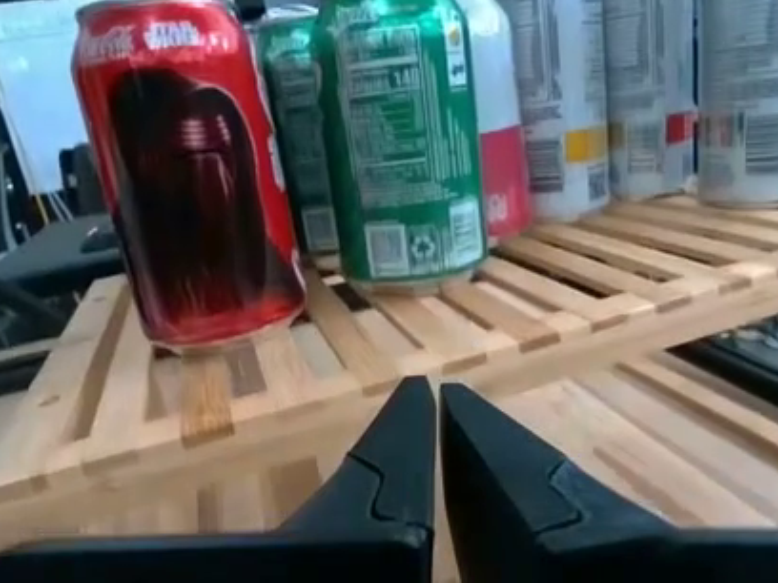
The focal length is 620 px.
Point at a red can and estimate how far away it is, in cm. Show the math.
Pixel: (164, 67)
Endpoints: (146, 0), (234, 338)
Apparent size = √((234 - 146)² + (338 - 0)²) = 349 px
True size ≈ 11.5 cm
Depth = focal length × true size / apparent size = 620 × 11.5 / 349 = 20.4 cm
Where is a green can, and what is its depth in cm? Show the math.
Pixel: (399, 105)
Endpoints: (324, 141), (476, 126)
Apparent size = √((476 - 324)² + (141 - 126)²) = 153 px
True size ≈ 6.1 cm
Depth = focal length × true size / apparent size = 620 × 6.1 / 153 = 24.7 cm
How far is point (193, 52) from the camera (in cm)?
19.7
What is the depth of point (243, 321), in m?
0.225
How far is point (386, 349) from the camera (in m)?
0.217
